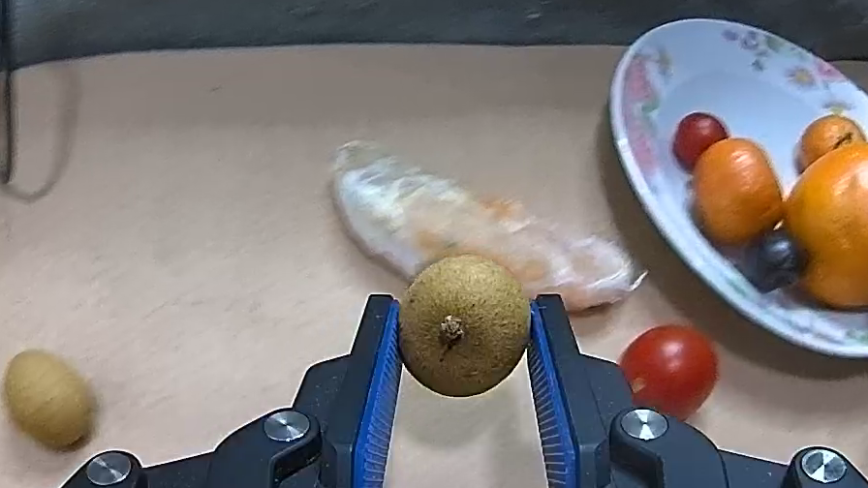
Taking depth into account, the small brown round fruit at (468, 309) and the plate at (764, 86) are 24cm apart.
